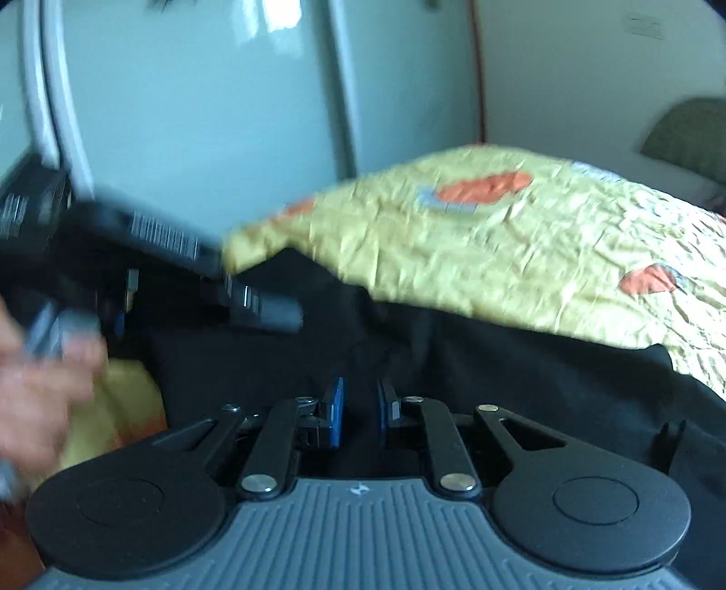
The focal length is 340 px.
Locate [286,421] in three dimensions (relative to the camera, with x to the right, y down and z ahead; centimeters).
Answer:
(-1.9, 2.8, 8.2)

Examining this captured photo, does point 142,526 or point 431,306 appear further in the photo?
point 431,306

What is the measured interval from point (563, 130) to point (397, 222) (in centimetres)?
121.5

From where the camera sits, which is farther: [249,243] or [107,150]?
[107,150]

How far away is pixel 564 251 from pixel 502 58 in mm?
1331

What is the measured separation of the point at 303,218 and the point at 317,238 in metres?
0.07

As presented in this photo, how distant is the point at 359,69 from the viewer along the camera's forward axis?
0.89m

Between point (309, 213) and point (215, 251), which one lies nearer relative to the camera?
point (215, 251)

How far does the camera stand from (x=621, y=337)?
0.19 metres

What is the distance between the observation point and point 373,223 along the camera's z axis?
38.2cm

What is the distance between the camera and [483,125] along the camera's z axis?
1324 mm

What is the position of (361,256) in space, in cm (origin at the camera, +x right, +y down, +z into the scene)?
(-0.1, -5.4, 32.7)

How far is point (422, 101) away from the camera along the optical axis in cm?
113.5

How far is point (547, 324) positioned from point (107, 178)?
884mm

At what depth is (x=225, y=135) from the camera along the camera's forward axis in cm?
74.6

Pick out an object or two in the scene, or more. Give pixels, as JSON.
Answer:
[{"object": "black pants", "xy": [522, 386]}]

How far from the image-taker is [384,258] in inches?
12.52

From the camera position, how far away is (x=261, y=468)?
60mm
